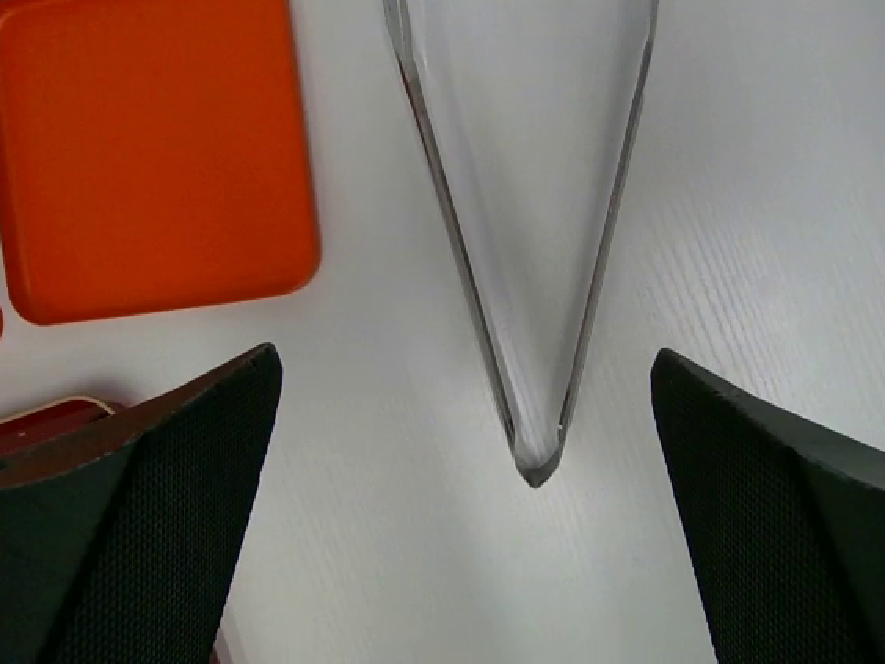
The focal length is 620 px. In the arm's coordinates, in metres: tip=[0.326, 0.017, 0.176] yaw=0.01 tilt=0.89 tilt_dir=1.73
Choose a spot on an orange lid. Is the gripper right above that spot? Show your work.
Orange lid: at (143, 102)
Going straight down, the gripper lands at: (526, 322)
Offset right in the image ≈ -0.210 m
Offset up in the image ≈ 0.117 m
Image right, in the arm's axes = (cos(yaw), sin(yaw)) = (cos(0.01), sin(0.01)) = (1.000, 0.010)
Image up, in the arm's axes = (-sin(yaw), cos(yaw)) = (-0.010, 1.000)
Move = offset right × image right + offset up × image up = -0.210 × (1.000, 0.010) + 0.117 × (-0.010, 1.000) = (-0.211, 0.115) m
New position = tip + move = (0.326, 0.017) + (-0.211, 0.115) = (0.115, 0.132) m
Length of the move = √((-0.211)² + 0.115²) = 0.240 m
Lined up (within 0.02 m)? 0.240 ≥ 0.02, so no
